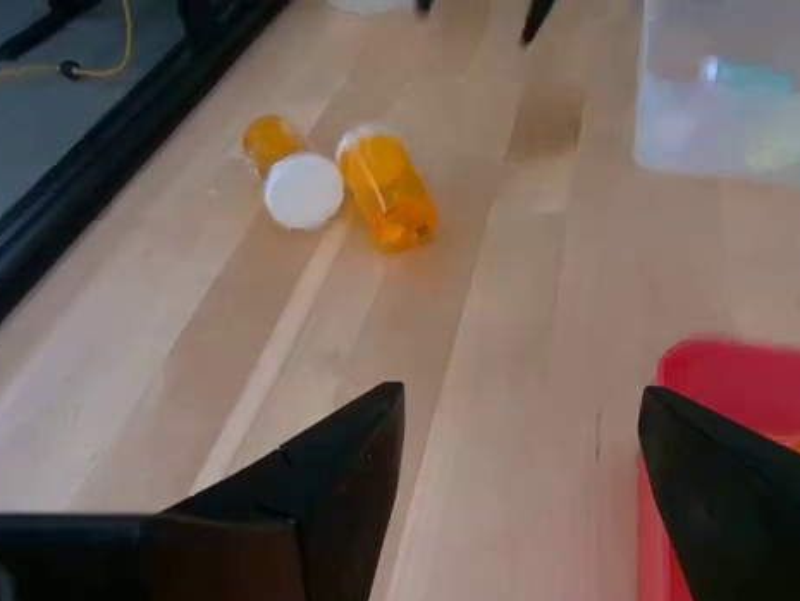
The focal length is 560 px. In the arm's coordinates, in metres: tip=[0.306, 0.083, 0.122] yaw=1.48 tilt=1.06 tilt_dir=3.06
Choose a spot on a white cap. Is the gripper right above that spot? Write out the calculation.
White cap: pixel (303, 186)
Spot straight below the gripper: (507, 598)
Offset right in the image: about -0.110 m
Offset up in the image: about 0.207 m
Image right, in the arm's axes = (cos(yaw), sin(yaw)) = (cos(1.48), sin(1.48)) = (0.091, 0.996)
Image up, in the arm's axes = (-sin(yaw), cos(yaw)) = (-0.996, 0.091)
Move = offset right * image right + offset up * image up = -0.110 * (0.091, 0.996) + 0.207 * (-0.996, 0.091) = (-0.216, -0.091) m
Goal = tip + move = (0.306, 0.083) + (-0.216, -0.091) = (0.090, -0.008) m
Length of the move = sqrt((-0.216)^2 + (-0.091)^2) = 0.234 m
Lined up (within 0.02 m)? 0.234 >= 0.02, so no
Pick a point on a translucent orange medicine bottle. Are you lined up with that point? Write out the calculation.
Translucent orange medicine bottle: pixel (394, 205)
Spot straight below the gripper: (507, 598)
Offset right in the image: about -0.057 m
Offset up in the image: about 0.192 m
Image right, in the arm's axes = (cos(yaw), sin(yaw)) = (cos(1.48), sin(1.48)) = (0.091, 0.996)
Image up, in the arm's axes = (-sin(yaw), cos(yaw)) = (-0.996, 0.091)
Move = offset right * image right + offset up * image up = -0.057 * (0.091, 0.996) + 0.192 * (-0.996, 0.091) = (-0.196, -0.039) m
Goal = tip + move = (0.306, 0.083) + (-0.196, -0.039) = (0.110, 0.044) m
Length of the move = sqrt((-0.196)^2 + (-0.039)^2) = 0.200 m
Lined up (within 0.02 m)? 0.200 >= 0.02, so no
